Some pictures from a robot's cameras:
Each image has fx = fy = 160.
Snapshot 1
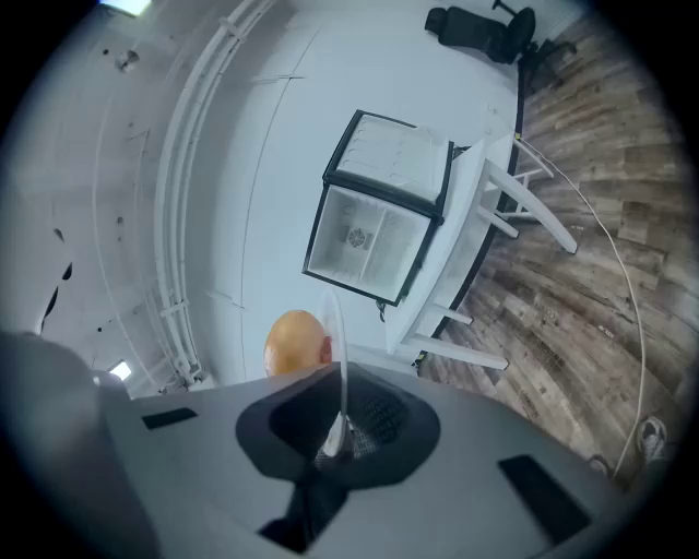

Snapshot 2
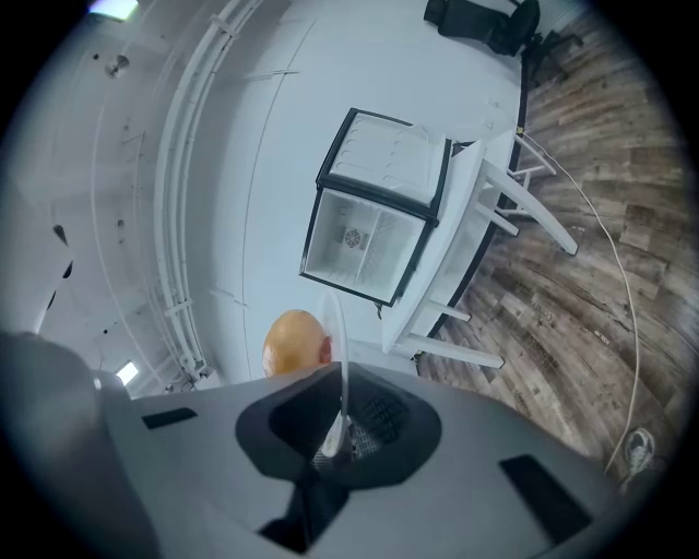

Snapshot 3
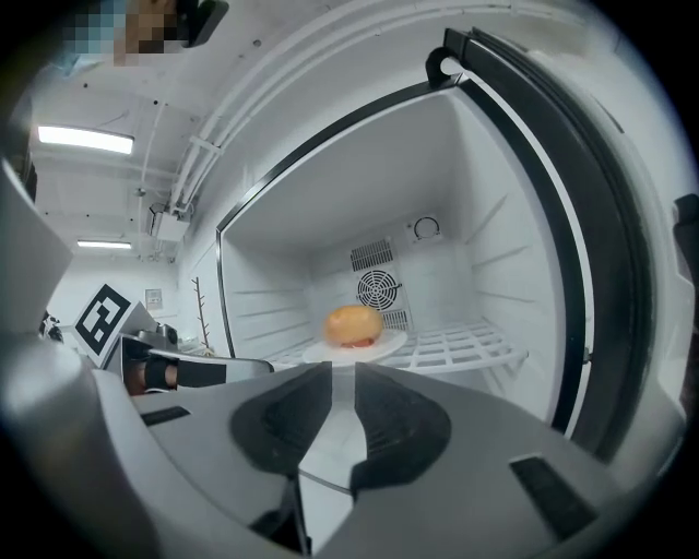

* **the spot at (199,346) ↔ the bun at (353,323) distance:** 8.9 feet
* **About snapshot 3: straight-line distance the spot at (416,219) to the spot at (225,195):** 7.4 feet
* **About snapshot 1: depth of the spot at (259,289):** 5.3 feet
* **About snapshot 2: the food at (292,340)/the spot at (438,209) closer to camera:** the food at (292,340)
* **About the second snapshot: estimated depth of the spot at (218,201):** 4.5 feet
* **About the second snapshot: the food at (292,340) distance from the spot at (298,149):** 5.0 feet
